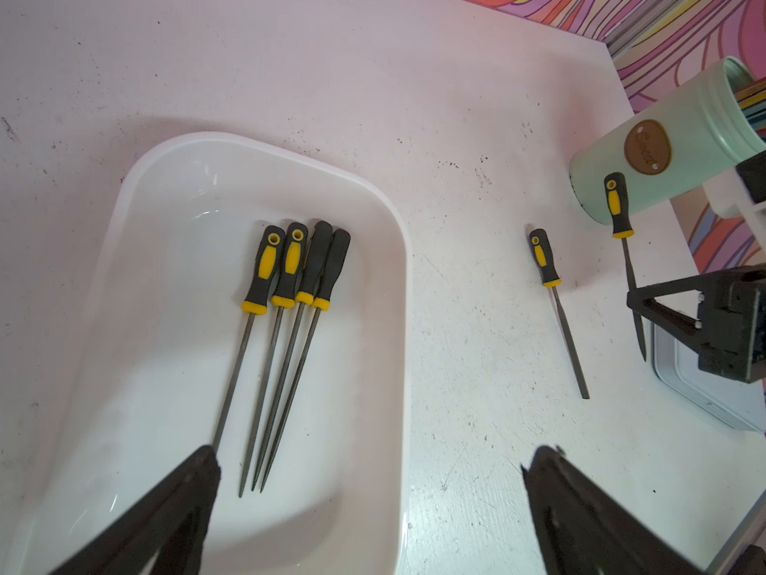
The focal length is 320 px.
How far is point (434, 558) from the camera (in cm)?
24.1
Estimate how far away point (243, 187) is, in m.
0.222
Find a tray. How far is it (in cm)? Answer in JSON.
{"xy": [215, 184], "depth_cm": 21.6}
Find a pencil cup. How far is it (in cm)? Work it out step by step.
Position in the image: (691, 136)
Opposite edges: (648, 108), (692, 188)
Size in the image = √((692 − 648)² + (188 − 108)²) = 91 px
Actual size ≈ 9.6 cm
Depth = focal length × actual size ÷ size in the image = 320 × 9.6 ÷ 91 = 33.8 cm
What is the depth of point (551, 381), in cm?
33.2
